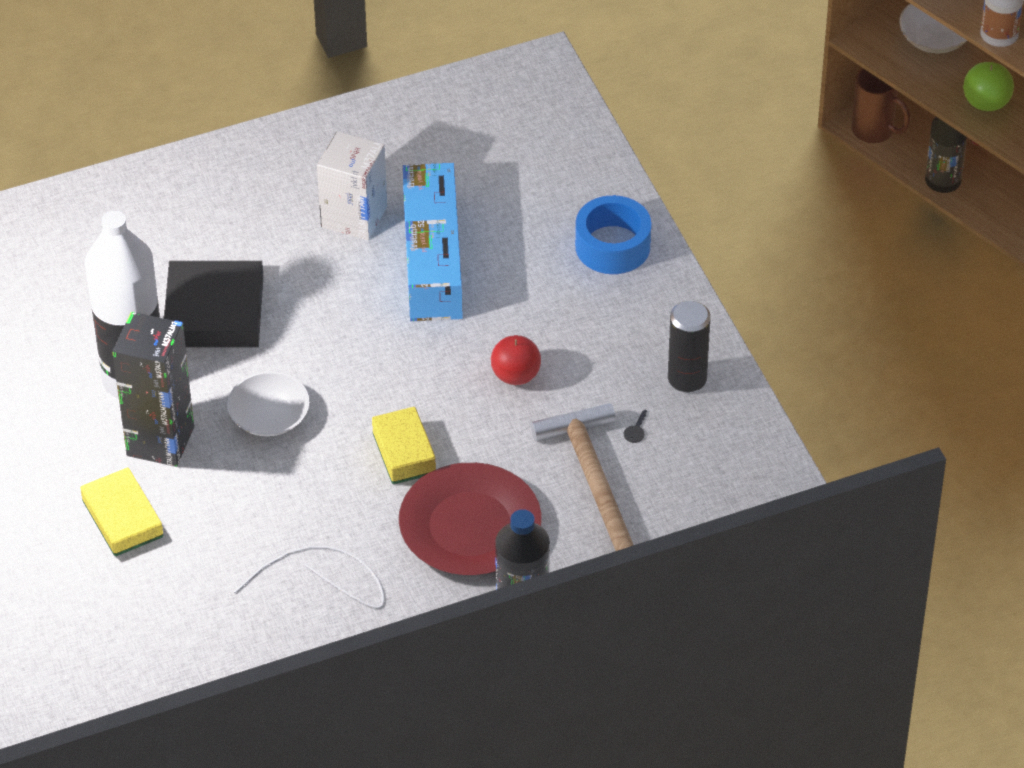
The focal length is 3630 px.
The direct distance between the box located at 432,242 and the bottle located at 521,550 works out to 0.58 m.
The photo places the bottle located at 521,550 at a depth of 4.54 m.
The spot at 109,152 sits 6.05 m from the camera.
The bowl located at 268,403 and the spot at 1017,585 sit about 1.28 m from each other.
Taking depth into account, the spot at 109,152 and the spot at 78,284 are 1.09 m apart.
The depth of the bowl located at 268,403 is 4.85 m.
